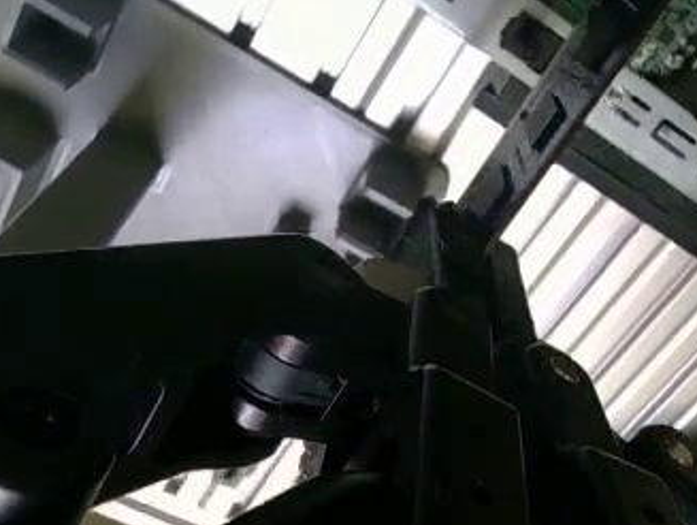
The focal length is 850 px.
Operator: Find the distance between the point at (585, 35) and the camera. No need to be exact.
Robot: Approximately 0.15 metres.
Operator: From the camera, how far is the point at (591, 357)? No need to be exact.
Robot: Approximately 0.43 metres.
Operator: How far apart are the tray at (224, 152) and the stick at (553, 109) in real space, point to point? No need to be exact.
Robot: Approximately 0.26 metres.
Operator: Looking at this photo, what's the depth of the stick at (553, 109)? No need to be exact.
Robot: Approximately 0.15 metres.
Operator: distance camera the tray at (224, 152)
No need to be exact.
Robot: Approximately 0.39 metres.
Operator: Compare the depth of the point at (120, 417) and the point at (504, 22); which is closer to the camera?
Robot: The point at (120, 417).
